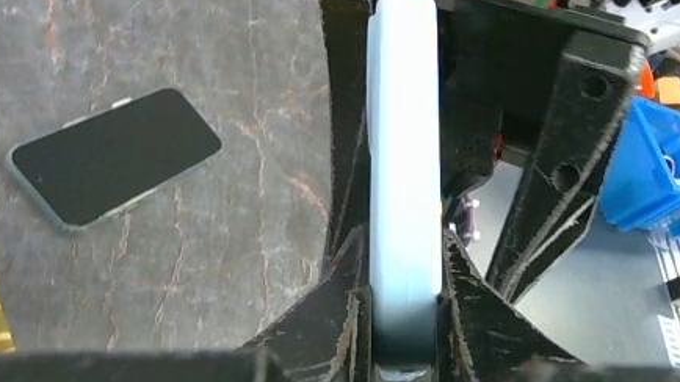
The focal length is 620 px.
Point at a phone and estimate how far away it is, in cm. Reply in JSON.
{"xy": [97, 166], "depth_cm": 43.3}
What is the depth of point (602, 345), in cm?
68.9
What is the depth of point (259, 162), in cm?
53.5
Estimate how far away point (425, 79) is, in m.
0.119
